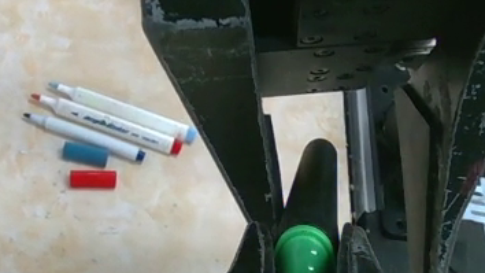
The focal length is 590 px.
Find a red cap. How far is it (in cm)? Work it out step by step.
Location: (81, 177)
Edges: (69, 179), (115, 179)
Size in pixels = 115 − 69 = 46 px
True size ≈ 3.1 cm
Depth = focal length × true size ÷ size in pixels = 590 × 3.1 ÷ 46 = 39.8 cm
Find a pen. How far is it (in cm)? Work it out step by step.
Location: (52, 124)
Edges: (25, 113), (142, 156)
Size in pixels = √((142 − 25)² + (156 − 113)²) = 125 px
True size ≈ 8.6 cm
Depth = focal length × true size ÷ size in pixels = 590 × 8.6 ÷ 125 = 40.6 cm
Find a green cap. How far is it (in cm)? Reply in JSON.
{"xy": [303, 254], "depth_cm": 13.1}
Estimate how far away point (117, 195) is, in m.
0.41
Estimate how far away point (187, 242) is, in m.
0.41
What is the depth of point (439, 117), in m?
0.16
